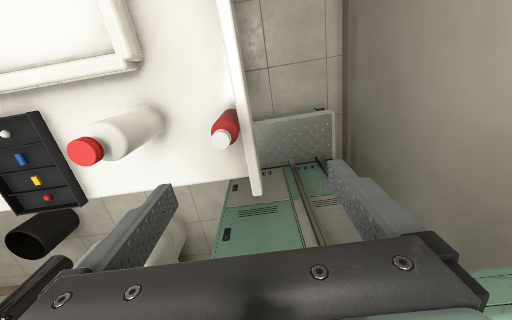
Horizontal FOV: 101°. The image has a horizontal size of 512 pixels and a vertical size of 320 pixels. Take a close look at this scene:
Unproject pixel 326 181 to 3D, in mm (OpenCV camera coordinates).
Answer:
(300, 91, 895)

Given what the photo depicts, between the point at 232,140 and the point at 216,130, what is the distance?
2.6 centimetres

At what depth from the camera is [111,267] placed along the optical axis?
0.291 feet

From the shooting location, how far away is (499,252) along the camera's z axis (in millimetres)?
456

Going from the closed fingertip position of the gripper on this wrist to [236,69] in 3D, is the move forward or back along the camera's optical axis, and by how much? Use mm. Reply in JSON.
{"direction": "forward", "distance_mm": 83}

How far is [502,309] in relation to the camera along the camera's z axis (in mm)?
191

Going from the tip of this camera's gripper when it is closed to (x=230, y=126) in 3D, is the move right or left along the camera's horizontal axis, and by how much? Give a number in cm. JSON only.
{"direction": "left", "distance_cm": 2.4}

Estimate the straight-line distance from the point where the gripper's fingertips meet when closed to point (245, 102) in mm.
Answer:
130

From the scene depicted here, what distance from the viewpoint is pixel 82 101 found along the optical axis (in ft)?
1.01

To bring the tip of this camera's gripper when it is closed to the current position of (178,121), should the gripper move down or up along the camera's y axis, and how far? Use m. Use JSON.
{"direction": "up", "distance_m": 0.075}

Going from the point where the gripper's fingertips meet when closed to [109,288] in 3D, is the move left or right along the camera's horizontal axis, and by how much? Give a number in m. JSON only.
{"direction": "left", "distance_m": 0.037}

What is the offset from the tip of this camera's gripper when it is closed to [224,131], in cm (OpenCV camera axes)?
(-2.8, -4.7, 6.4)

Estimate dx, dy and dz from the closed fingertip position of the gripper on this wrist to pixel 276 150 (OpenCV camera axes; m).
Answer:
(0.111, -0.067, 0.945)

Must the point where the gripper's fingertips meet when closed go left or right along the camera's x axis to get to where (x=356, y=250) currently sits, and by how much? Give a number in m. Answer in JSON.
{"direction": "right", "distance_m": 0.032}

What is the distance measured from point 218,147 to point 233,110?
3.82 inches

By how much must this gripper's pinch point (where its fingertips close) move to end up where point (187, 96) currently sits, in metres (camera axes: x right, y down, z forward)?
(-0.094, -0.109, 0.152)

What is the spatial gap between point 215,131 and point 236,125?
0.104ft

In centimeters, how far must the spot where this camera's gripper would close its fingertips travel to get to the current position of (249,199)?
72.4

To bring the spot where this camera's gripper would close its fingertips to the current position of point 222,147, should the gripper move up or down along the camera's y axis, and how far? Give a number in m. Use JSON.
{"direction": "up", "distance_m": 0.030}

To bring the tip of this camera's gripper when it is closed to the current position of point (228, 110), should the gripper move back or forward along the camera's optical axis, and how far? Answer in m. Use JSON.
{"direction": "forward", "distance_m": 0.142}
